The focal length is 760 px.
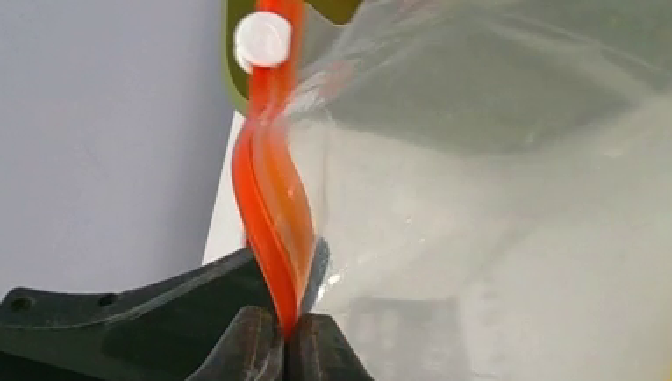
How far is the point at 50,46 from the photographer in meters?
0.68

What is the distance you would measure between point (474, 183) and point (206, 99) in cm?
41.9

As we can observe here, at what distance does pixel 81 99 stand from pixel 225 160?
0.15 m

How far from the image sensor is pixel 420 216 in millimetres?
414

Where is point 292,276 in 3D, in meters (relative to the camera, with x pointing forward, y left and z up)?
(0.135, 0.008, -0.016)

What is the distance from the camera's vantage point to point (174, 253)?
0.77m

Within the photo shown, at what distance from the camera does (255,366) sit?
11.1cm

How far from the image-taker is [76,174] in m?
0.71

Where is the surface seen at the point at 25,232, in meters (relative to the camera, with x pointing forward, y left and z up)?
(0.695, 0.292, -0.040)

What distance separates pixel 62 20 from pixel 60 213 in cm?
17.8

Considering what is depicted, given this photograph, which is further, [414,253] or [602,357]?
[414,253]

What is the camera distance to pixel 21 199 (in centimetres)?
69.0

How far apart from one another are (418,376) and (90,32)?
0.47 m

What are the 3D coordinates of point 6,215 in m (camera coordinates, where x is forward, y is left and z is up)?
(0.685, 0.306, -0.023)

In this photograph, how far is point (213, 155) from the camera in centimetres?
77.9

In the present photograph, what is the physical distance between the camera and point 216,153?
780 mm

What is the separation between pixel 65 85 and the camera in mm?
695

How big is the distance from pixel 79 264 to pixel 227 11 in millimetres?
380

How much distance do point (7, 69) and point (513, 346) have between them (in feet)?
1.68
